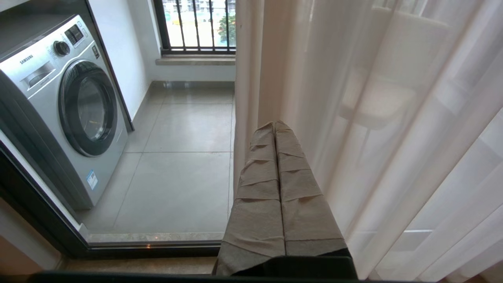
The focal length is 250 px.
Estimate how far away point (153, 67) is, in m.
1.981
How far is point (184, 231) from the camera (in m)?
1.253
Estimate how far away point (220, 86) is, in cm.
207.8
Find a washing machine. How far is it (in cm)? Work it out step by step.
Pixel: (61, 118)
Endpoints: (24, 18), (93, 205)
Span in pixels = sqrt((93 - 24)^2 + (205 - 18)^2) = 199 px
True span: about 87.7 cm
Distance from the camera = focal length * true span / span in pixels = 250 * 87.7 / 199 = 110.2 cm
